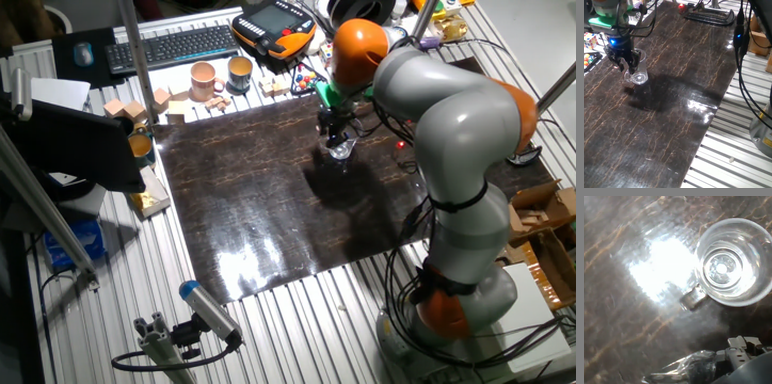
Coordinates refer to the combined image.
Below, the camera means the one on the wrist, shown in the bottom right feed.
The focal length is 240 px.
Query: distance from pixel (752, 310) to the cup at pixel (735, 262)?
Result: about 78 mm
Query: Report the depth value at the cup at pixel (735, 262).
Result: about 342 mm
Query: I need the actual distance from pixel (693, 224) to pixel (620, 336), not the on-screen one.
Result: about 203 mm
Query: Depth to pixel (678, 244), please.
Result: about 359 mm
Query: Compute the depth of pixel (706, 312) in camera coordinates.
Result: about 356 mm
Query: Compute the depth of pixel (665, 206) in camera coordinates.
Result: about 360 mm
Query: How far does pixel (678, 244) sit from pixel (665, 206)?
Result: about 59 mm
